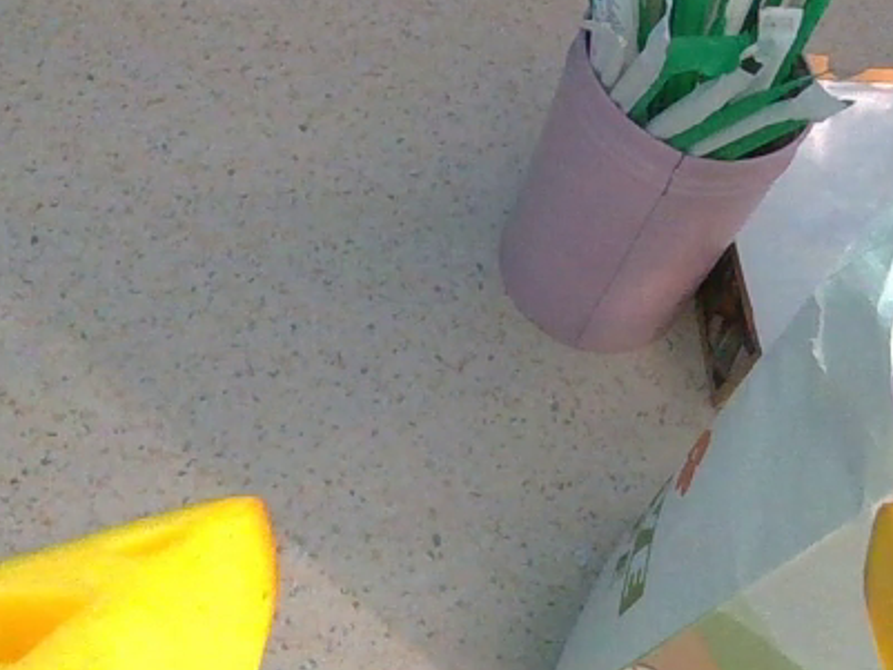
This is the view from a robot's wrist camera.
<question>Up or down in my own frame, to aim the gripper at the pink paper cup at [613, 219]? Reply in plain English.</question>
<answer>To aim directly at the pink paper cup at [613, 219], the end effector must shift, in its own frame, down.</answer>
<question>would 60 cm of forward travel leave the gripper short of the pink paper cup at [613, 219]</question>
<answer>nope</answer>
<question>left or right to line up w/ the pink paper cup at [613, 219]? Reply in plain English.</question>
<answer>To reach the pink paper cup at [613, 219], the hand has to go right.</answer>
